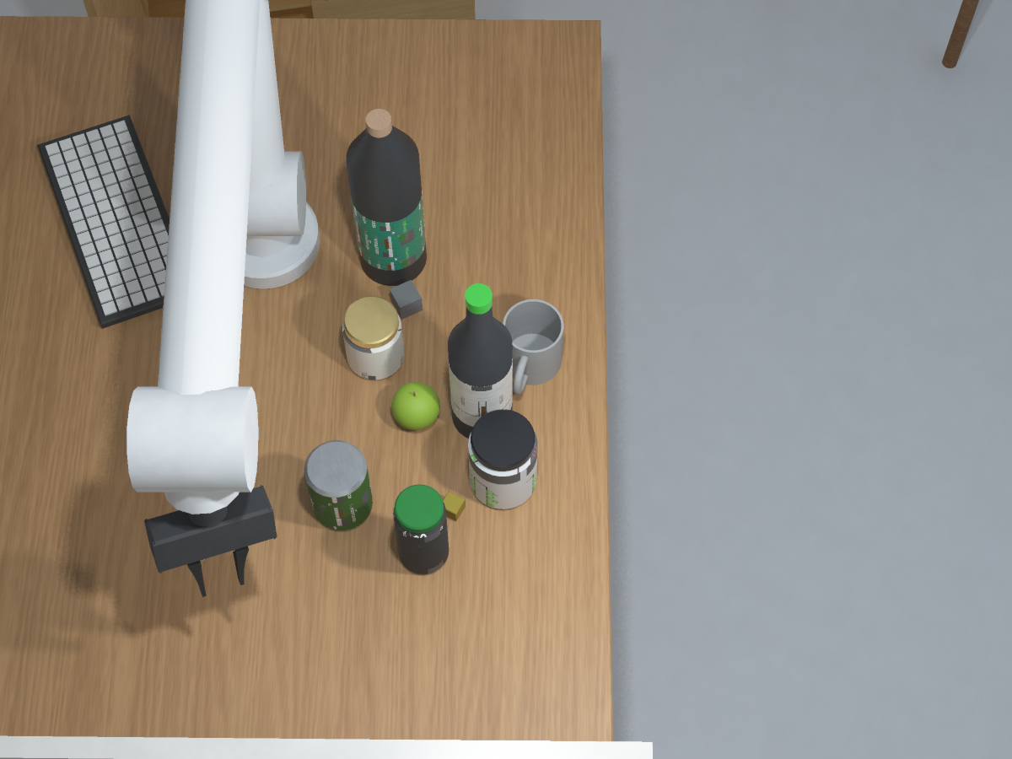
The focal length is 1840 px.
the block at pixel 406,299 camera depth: 2.36 m
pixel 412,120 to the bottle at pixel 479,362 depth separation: 0.40 m
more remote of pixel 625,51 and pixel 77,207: pixel 625,51
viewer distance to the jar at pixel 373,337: 2.26 m
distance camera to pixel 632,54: 3.54 m
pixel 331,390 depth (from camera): 2.33 m
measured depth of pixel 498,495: 2.22 m
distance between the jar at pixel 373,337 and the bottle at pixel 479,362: 0.19 m
